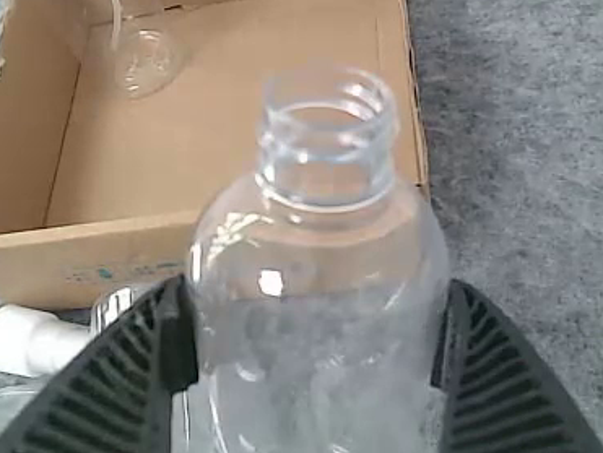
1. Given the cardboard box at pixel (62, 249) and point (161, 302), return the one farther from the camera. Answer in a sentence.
Checking the cardboard box at pixel (62, 249) against point (161, 302), the farther from the camera turns out to be the cardboard box at pixel (62, 249).
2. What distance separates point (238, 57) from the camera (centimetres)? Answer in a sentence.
Seen from the camera, point (238, 57) lies at a depth of 41.2 centimetres.
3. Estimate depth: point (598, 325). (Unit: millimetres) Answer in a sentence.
The estimated depth of point (598, 325) from the camera is 303 millimetres.
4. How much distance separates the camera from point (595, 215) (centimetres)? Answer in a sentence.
The distance from the camera to point (595, 215) is 32.6 centimetres.
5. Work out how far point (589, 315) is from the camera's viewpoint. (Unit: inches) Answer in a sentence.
Point (589, 315) appears at a camera distance of 12.0 inches.
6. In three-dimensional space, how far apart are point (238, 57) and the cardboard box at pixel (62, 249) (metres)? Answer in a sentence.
The estimated distance from the cardboard box at pixel (62, 249) to point (238, 57) is 0.164 metres.
